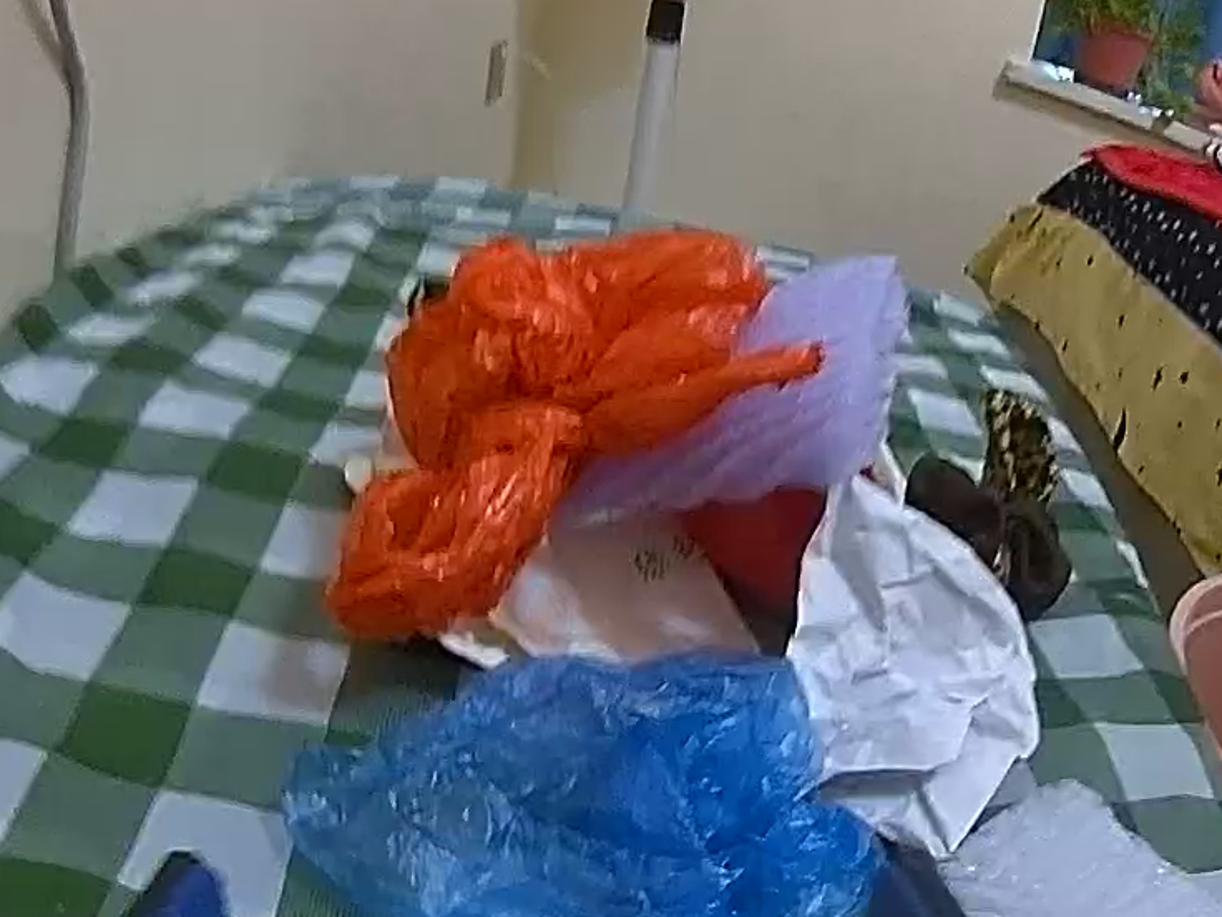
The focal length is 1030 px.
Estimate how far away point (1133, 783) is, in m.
0.25
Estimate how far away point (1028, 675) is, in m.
0.24
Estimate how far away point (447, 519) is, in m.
0.23
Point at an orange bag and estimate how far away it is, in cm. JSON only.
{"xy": [535, 411], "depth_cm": 25.2}
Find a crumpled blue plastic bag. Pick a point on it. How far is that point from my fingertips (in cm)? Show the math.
Where the fingertips would meet: at (547, 864), depth ≈ 13.1 cm
Crumpled blue plastic bag: at (585, 818), depth ≈ 19.7 cm
Forward = object depth − fingertip depth = 19.7 − 13.1 = 6.6 cm
Right of the fingertips ≈ 0.7 cm
Down from the fingertips ≈ 0.8 cm
Straight-line distance = √(forward² + right² + down²) = √(6.6² + 0.7² + 0.8²) = 6.7 cm
